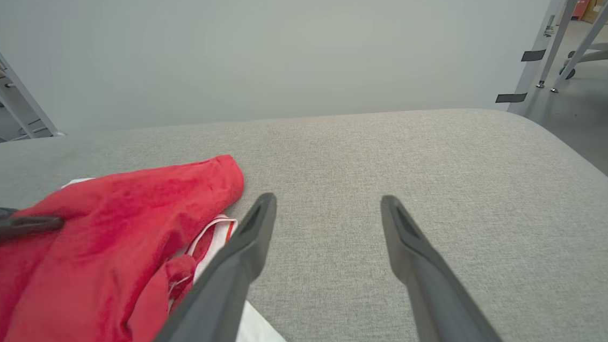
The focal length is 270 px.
- I want to know how far point (358, 59) is from the camera. Use centimeters.
- 55.4 cm
- Answer this for the image: the garment at (99, 242) closer to the camera than point (258, 336)?
- No
- Compute the depth of point (574, 199) in camera coordinates. Use centimeters.
- 23.7 cm
- How far away does point (168, 117) sit from the point where this was shot (centimeters)?
- 68.1 cm
- Which sits closer to the camera, point (61, 311) or point (182, 87), in this frame?
- Point (61, 311)
